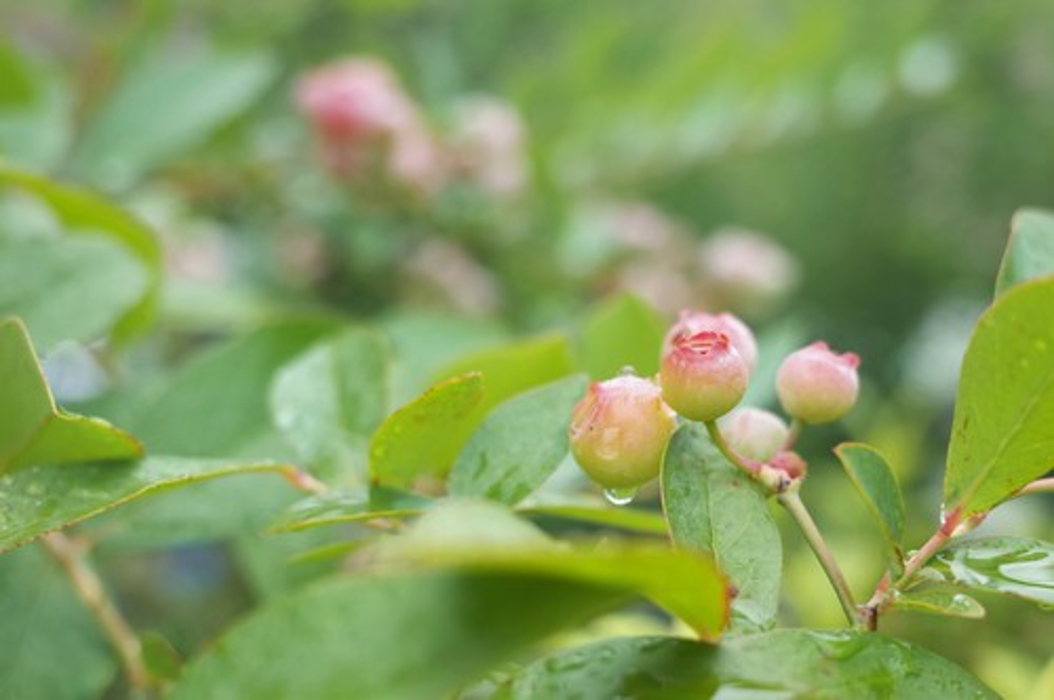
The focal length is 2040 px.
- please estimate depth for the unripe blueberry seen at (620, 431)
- 180 mm
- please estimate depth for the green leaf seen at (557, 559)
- 134 mm
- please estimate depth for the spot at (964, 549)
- 178 mm
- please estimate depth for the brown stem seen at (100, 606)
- 233 mm
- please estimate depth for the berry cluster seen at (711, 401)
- 177 mm
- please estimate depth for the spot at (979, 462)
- 177 mm
